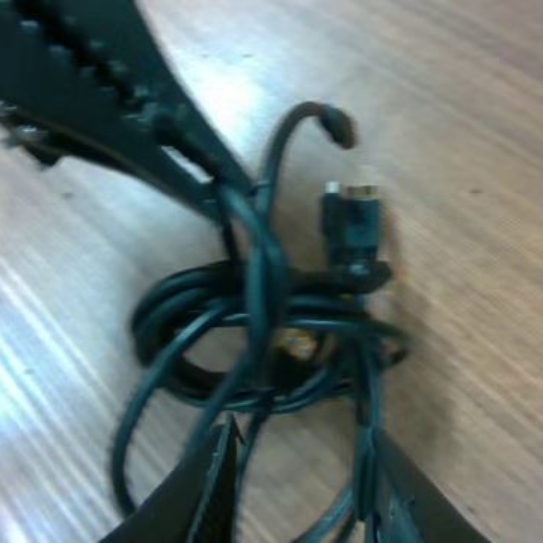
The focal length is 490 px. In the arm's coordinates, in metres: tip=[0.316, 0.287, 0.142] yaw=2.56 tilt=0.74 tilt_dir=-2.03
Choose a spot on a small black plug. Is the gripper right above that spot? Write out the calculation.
Small black plug: pixel (352, 213)
Spot straight below the gripper: (335, 434)
Offset right in the picture ≈ 0.011 m
Offset up in the picture ≈ 0.105 m
Picture right, in the arm's axes = (cos(yaw), sin(yaw)) = (cos(2.56), sin(2.56)) = (-0.836, 0.549)
Picture up, in the arm's axes = (-sin(yaw), cos(yaw)) = (-0.549, -0.836)
Move = offset right · picture right + offset up · picture up = 0.011 · (-0.836, 0.549) + 0.105 · (-0.549, -0.836) = (-0.067, -0.082) m
Target = tip + move = (0.316, 0.287) + (-0.067, -0.082) = (0.249, 0.205) m
Length of the move = √((-0.067)² + (-0.082)²) = 0.106 m
Lined up (within 0.02 m)? 0.106 ≥ 0.02, so no
